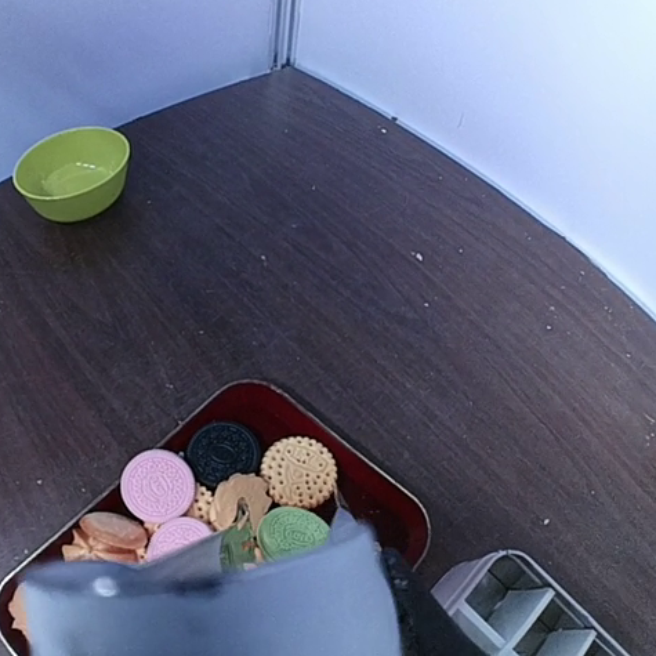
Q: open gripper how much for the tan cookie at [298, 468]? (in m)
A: 0.046
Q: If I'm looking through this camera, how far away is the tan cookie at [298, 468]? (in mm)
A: 280
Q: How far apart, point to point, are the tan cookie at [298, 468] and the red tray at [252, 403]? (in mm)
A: 56
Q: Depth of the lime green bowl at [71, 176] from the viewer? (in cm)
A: 42.8
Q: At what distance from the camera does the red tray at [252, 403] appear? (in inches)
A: 12.2
